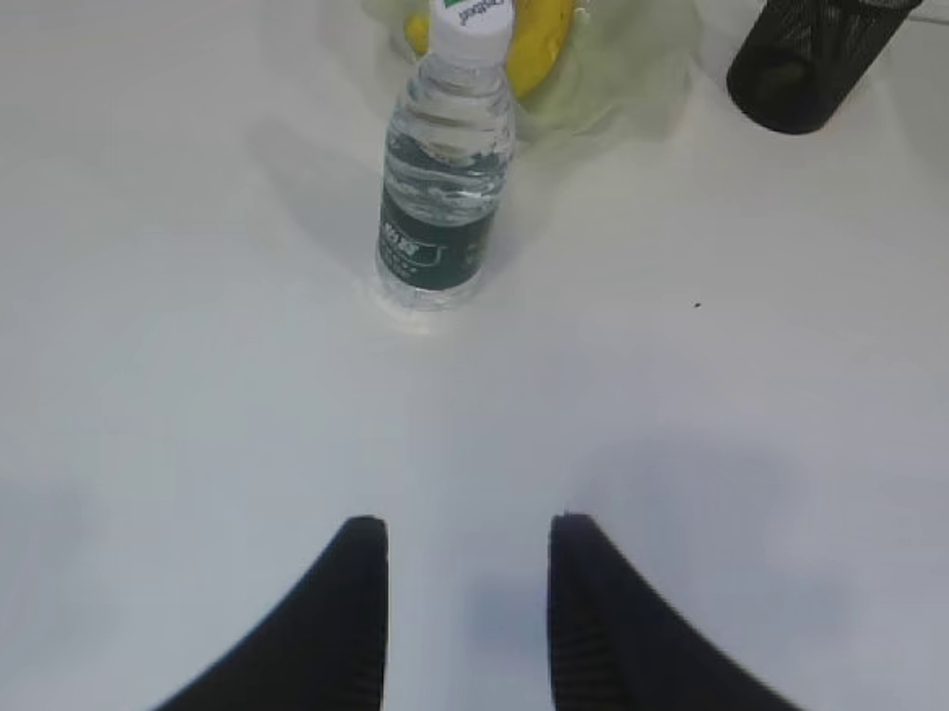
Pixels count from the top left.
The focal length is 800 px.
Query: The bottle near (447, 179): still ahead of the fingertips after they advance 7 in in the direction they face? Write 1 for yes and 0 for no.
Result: 1
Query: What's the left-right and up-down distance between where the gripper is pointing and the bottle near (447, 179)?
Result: Adjust 0.3 in to the left and 0.9 in up.
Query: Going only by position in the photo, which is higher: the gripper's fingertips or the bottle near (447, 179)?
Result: The bottle near (447, 179) is higher in the photo.
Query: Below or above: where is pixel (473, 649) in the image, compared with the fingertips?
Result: Pixel (473, 649) appears below the fingertips in the image.
